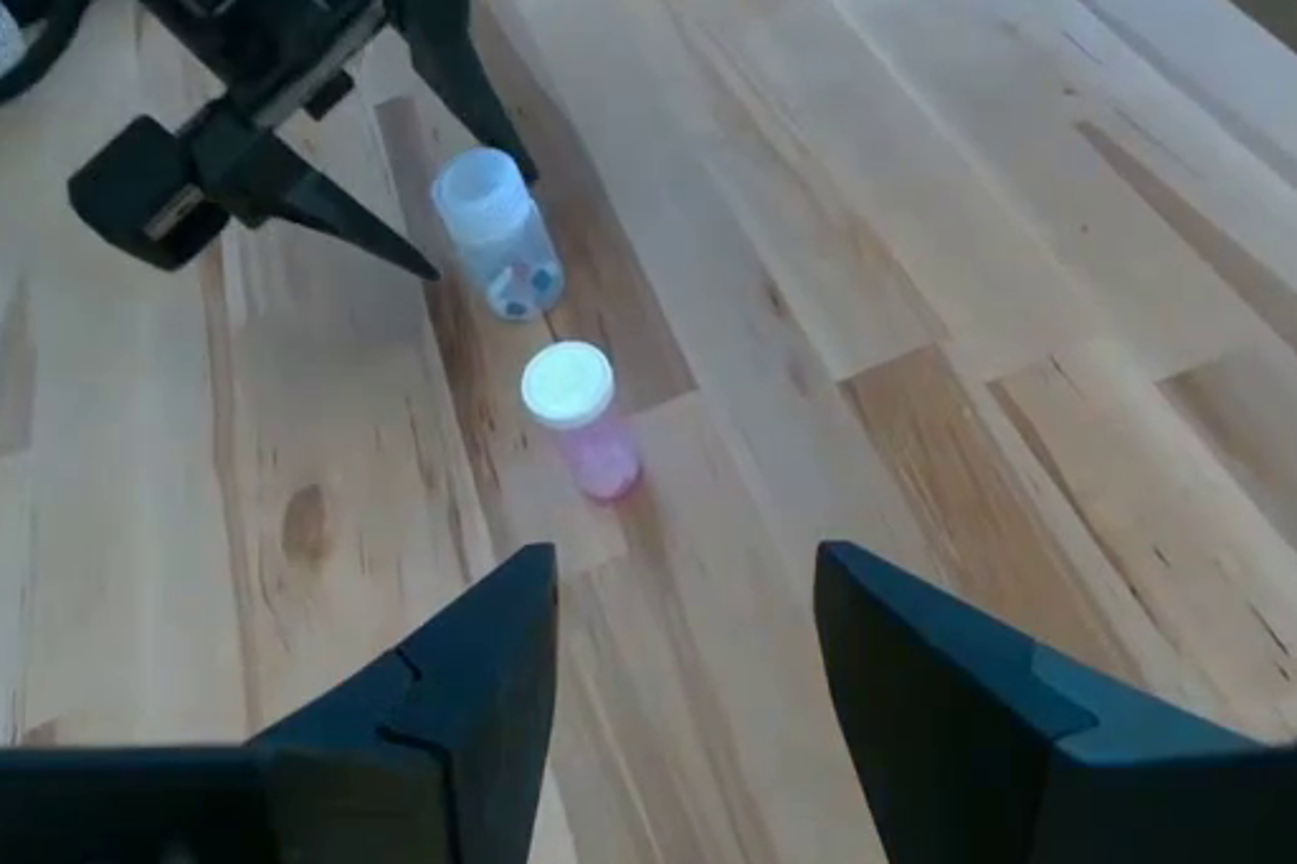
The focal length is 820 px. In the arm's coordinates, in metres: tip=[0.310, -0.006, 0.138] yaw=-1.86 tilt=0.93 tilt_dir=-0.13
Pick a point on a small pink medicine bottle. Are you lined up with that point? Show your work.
Small pink medicine bottle: pixel (568, 381)
Where the gripper would land, going straight down: (768, 773)
Gap right in the image ≈ -0.043 m
Gap up in the image ≈ 0.096 m
Image right, in the arm's axes = (cos(yaw), sin(yaw)) = (cos(-1.86), sin(-1.86)) = (-0.285, -0.958)
Image up, in the arm's axes = (-sin(yaw), cos(yaw)) = (0.958, -0.285)
Move = gap right × image right + gap up × image up = -0.043 × (-0.285, -0.958) + 0.096 × (0.958, -0.285) = (0.104, 0.014) m
Target = tip + move = (0.310, -0.006) + (0.104, 0.014) = (0.414, 0.008) m
Distance to move = √(0.104² + 0.014²) = 0.105 m
Lined up (within 0.02 m)? 0.105 ≥ 0.02, so no
